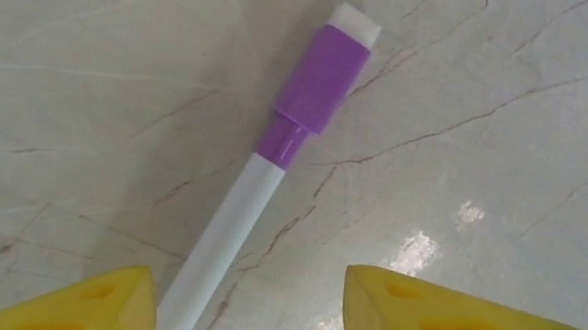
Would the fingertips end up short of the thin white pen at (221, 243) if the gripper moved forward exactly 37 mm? Nope.
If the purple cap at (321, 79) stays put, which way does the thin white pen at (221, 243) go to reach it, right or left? Right.
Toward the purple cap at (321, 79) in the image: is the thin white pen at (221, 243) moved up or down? Up.
